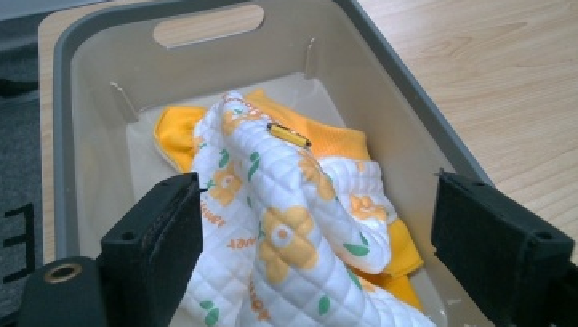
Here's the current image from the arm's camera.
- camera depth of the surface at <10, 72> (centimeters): 116.7
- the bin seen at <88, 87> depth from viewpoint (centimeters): 22.9
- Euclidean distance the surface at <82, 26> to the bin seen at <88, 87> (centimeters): 3.8
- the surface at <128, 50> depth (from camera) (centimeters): 24.9
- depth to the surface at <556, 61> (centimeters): 34.7
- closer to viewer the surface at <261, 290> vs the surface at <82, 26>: surface at <261, 290>
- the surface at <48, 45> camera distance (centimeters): 34.3
